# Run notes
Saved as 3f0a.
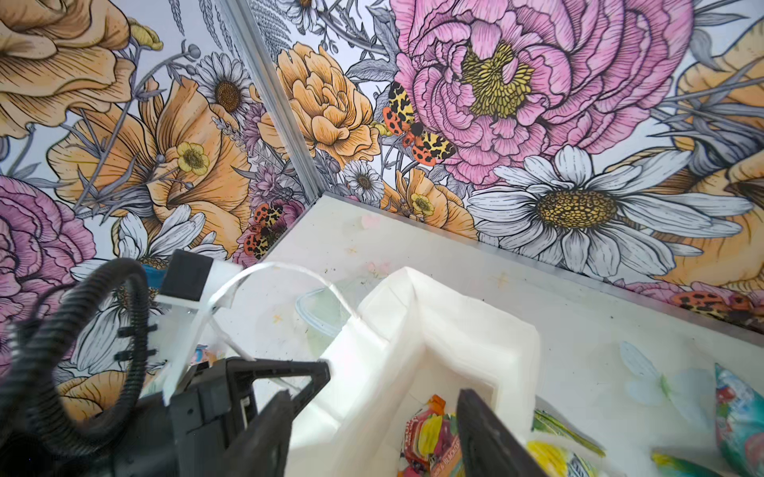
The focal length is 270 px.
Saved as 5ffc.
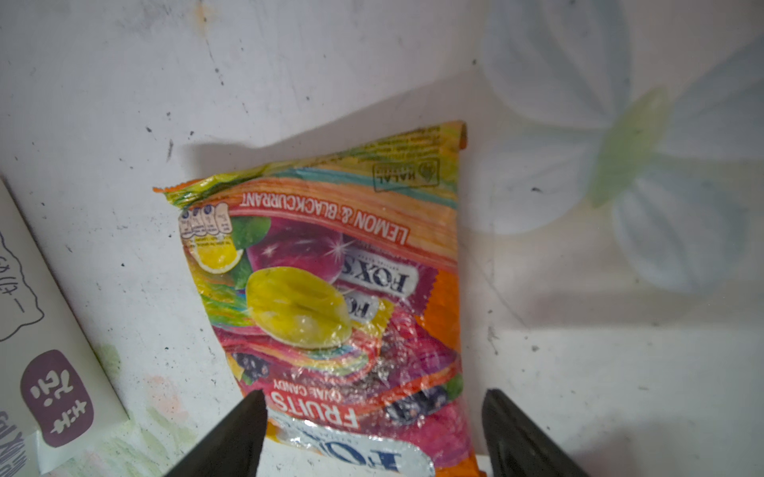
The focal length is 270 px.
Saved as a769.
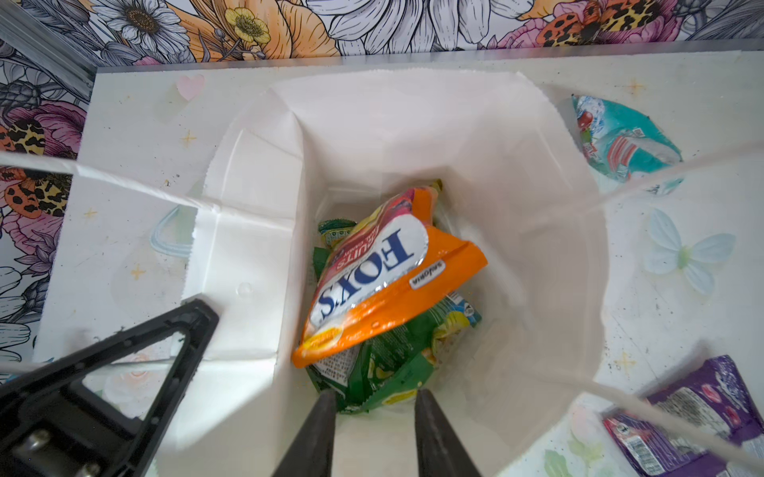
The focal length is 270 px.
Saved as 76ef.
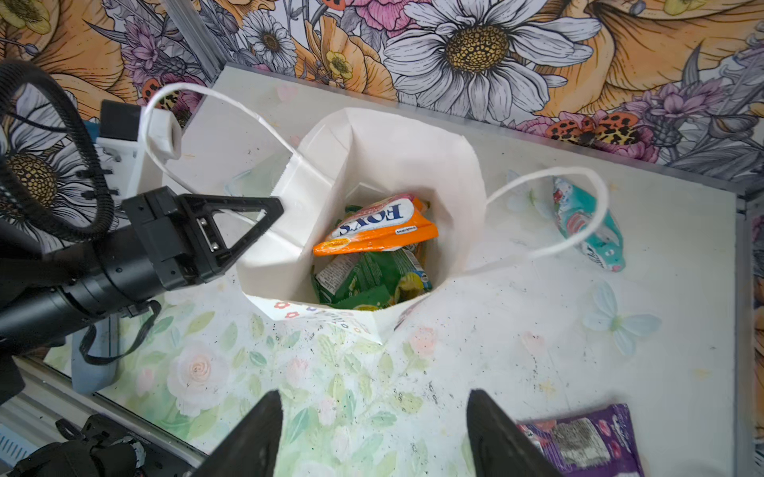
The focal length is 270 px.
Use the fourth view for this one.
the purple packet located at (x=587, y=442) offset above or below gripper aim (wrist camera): down 11.6 inches
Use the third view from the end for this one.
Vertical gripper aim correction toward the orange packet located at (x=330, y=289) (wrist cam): up
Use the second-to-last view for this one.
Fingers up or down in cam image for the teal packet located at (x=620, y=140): up
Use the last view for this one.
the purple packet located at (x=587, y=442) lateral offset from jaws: right 11.7 inches
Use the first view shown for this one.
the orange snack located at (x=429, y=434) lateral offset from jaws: right 2.8 inches
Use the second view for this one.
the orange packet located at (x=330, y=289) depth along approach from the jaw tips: 0.8 inches
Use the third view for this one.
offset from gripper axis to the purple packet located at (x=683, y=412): right 13.9 inches; down 7.8 inches
